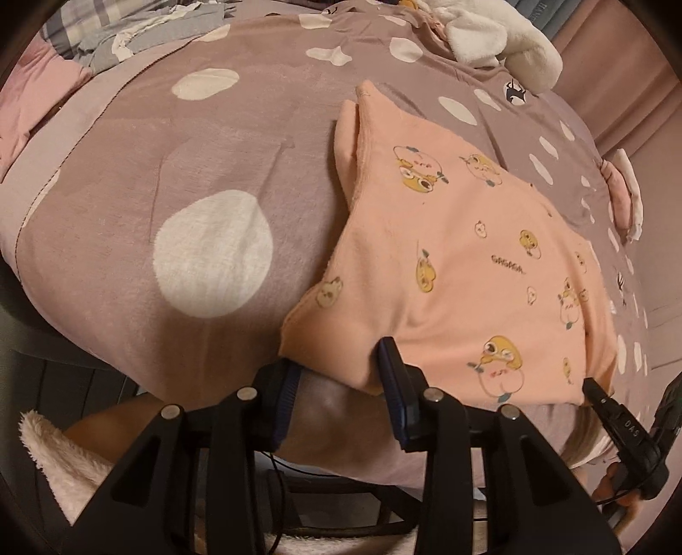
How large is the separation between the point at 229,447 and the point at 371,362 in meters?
0.067

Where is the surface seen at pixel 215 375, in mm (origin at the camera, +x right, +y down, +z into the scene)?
(-56, 43, 101)

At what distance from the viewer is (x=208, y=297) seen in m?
0.109

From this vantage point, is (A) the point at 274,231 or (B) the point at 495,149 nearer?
(A) the point at 274,231

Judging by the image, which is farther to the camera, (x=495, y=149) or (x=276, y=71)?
(x=495, y=149)

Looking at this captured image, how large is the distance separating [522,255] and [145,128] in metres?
0.297

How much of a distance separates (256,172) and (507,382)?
0.656 ft

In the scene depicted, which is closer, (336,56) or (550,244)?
(550,244)

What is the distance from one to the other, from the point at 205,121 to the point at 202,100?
36 mm

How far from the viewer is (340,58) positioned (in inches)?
9.58

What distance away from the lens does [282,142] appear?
0.154 metres

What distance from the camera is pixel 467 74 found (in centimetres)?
36.3

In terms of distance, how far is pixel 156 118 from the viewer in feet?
0.441

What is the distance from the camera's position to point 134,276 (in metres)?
0.100

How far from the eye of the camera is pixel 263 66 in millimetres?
193

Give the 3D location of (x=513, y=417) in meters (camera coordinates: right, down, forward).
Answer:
(0.054, 0.044, 0.061)

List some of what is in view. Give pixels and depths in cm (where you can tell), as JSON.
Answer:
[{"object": "mauve polka-dot bedspread", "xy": [192, 179], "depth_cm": 12.5}, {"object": "white plush blanket", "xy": [489, 38]}]

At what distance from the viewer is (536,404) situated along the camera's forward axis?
134 millimetres
